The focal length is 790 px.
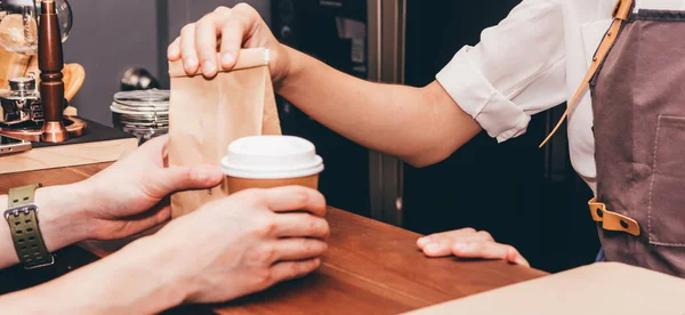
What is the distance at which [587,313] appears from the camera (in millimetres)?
709

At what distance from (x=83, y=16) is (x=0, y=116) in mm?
1172

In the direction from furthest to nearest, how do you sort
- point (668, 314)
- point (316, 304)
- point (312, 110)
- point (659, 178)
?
1. point (312, 110)
2. point (659, 178)
3. point (316, 304)
4. point (668, 314)

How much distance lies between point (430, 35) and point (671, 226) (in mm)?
1558

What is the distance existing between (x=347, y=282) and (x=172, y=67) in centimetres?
40

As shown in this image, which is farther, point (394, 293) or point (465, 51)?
point (465, 51)

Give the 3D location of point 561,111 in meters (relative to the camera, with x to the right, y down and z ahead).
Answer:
(0.60, -0.13, 2.17)

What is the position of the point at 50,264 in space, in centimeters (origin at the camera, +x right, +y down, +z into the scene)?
(-41, 15, 110)

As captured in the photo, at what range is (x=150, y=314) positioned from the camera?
82 centimetres

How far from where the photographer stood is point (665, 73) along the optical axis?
1157mm

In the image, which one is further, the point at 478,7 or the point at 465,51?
the point at 478,7

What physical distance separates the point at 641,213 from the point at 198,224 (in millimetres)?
706

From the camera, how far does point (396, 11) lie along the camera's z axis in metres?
2.60

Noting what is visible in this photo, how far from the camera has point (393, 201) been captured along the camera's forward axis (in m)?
2.79

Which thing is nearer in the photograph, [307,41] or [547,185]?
[547,185]

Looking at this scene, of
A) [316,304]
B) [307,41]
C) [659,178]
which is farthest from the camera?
[307,41]

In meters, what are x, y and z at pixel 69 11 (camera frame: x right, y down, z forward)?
(-0.72, -0.38, 2.06)

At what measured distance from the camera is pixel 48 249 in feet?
3.55

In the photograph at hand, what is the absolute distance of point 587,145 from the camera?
1389mm

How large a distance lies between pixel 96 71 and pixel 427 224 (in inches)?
54.3

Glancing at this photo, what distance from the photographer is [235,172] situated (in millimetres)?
846

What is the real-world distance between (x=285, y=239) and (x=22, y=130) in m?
1.07

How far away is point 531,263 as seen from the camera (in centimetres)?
237
